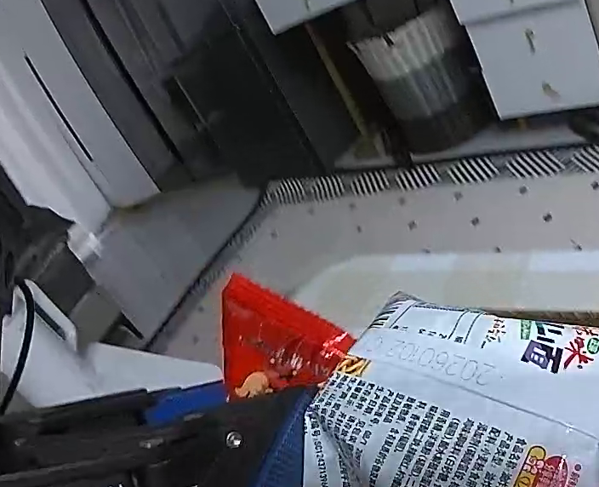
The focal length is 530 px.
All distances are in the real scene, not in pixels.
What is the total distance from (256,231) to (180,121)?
871 mm

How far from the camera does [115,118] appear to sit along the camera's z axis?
301.6cm

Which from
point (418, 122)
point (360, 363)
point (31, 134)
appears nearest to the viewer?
point (360, 363)

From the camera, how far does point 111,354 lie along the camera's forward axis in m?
1.074

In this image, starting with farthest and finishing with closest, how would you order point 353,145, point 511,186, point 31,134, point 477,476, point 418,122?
point 31,134, point 353,145, point 418,122, point 511,186, point 477,476

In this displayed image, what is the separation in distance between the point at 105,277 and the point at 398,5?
7.277 ft

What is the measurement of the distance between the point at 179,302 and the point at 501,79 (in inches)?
57.78

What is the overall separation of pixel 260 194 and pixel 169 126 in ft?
2.383

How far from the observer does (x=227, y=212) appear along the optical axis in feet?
8.297

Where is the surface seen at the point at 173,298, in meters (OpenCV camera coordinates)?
(-0.542, 0.221, 2.174)

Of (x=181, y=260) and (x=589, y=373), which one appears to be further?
(x=181, y=260)

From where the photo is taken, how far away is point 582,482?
79mm

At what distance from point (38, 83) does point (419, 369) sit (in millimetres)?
3732

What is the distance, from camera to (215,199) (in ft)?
9.021

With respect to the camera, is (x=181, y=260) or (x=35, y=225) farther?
(x=181, y=260)

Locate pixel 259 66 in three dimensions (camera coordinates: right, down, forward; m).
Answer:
(-0.187, -0.688, 1.999)

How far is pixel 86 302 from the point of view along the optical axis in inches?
74.00

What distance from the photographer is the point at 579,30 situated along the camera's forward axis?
121.4 cm

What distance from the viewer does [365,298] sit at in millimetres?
534

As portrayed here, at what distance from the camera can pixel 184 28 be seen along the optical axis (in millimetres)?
2110

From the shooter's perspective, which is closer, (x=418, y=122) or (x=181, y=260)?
(x=418, y=122)

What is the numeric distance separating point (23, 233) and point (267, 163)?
1145 mm

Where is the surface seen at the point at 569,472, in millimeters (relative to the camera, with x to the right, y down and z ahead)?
(48, 43, 81)
